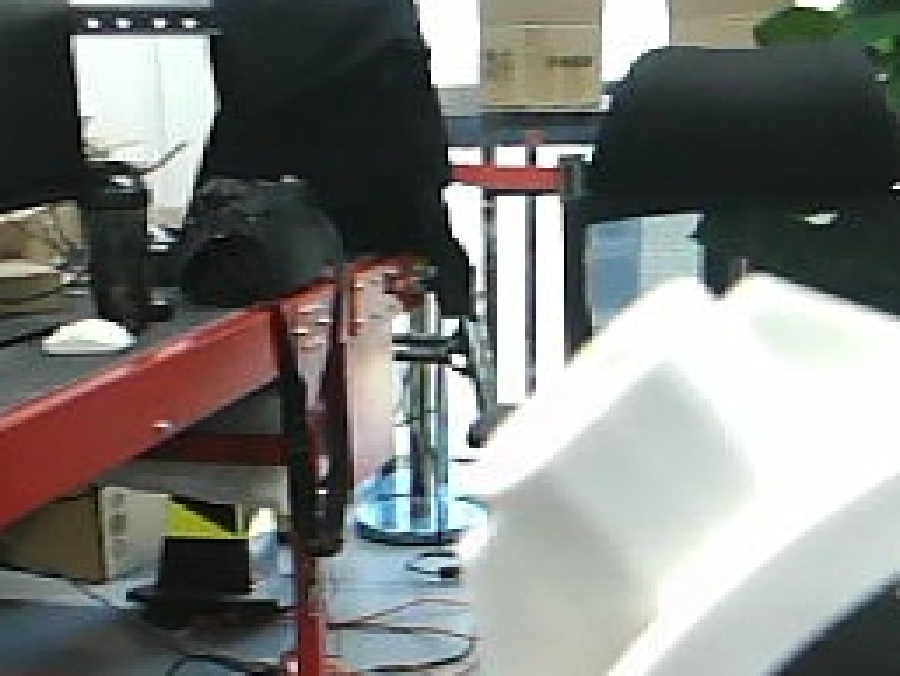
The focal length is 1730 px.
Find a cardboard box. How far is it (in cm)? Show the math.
Position in the image: (537, 1)
Edge pixels: (481, 29), (600, 29)
Apparent size = 600 - 481 = 119 px
True size ≈ 22.8 cm
Depth = focal length * true size / apparent size = 1730 * 22.8 / 119 = 331.5 cm
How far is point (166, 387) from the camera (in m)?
2.054
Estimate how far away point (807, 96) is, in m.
2.216
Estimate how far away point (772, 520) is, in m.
0.084
